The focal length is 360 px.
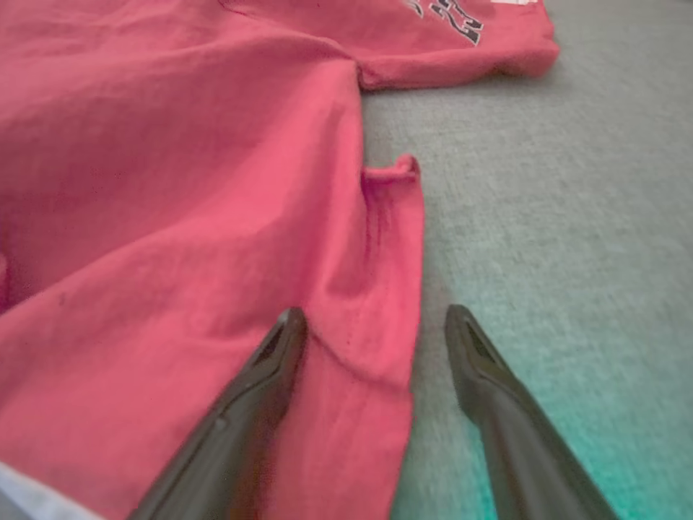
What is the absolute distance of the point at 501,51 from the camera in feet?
0.694

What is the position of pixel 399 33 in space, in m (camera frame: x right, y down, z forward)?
(0.034, -0.144, 0.235)

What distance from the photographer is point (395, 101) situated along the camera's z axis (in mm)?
210

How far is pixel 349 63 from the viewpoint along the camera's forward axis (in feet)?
0.642

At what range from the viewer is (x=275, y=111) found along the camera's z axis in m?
0.180

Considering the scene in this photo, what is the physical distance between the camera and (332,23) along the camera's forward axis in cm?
23.1

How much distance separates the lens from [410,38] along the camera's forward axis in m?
0.235

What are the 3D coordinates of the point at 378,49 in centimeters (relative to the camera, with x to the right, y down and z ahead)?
(2.1, -13.3, 23.3)

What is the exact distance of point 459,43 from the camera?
23.2 centimetres

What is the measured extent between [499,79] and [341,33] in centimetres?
10.3

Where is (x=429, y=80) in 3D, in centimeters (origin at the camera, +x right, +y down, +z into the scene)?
(4.9, -10.7, 21.7)

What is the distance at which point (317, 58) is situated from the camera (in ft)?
0.642

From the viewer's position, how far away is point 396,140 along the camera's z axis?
18.5 centimetres
